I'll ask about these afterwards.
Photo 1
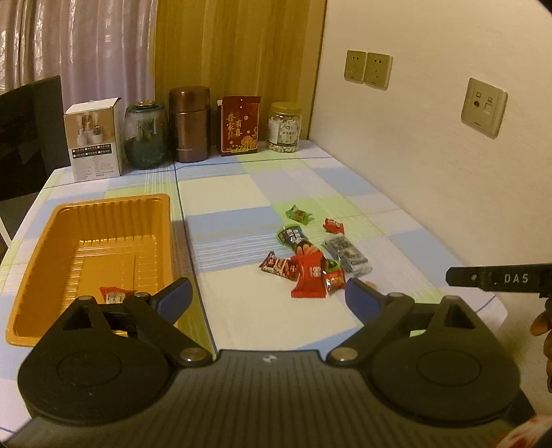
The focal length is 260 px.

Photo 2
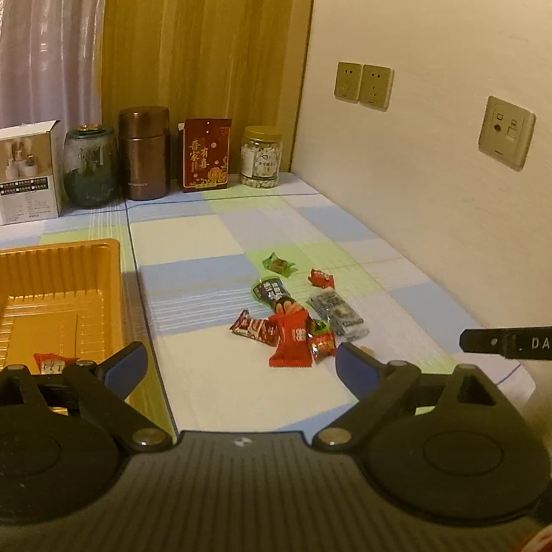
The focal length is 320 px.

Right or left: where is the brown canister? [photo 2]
Left
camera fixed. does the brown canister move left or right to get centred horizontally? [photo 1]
Right
